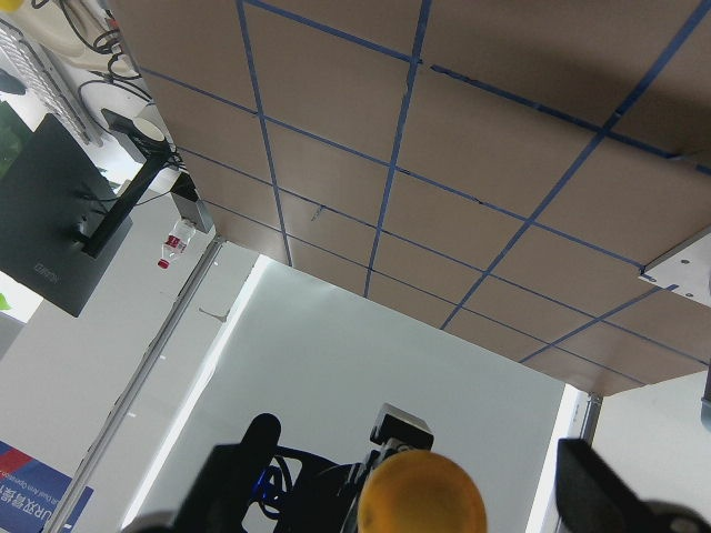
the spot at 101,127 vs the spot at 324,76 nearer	The spot at 324,76.
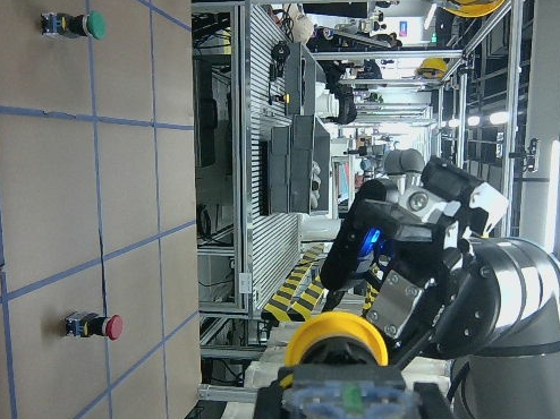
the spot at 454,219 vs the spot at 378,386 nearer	The spot at 378,386.
